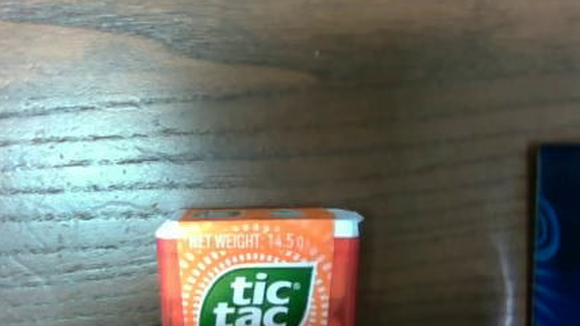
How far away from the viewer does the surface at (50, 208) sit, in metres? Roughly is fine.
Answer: 0.09 metres.
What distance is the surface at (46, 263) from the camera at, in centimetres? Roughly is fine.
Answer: 9 centimetres.
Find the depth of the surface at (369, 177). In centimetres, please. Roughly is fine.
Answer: 10 centimetres.
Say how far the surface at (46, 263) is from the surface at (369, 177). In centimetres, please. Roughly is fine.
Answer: 7 centimetres.
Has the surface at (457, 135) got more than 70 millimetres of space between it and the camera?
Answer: Yes.
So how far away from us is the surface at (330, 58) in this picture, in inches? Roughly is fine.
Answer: 4 inches.
